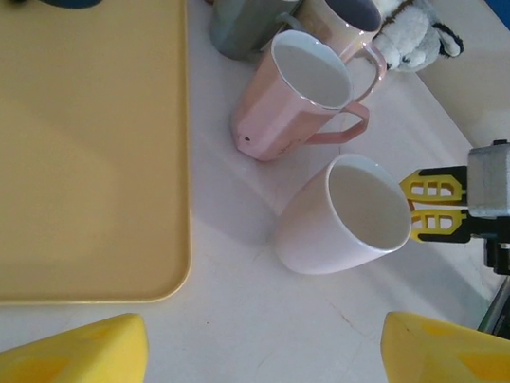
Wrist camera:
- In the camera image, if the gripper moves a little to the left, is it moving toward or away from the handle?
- away from
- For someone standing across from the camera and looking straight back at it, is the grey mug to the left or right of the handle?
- right
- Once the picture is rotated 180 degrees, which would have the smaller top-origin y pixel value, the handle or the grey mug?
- the handle
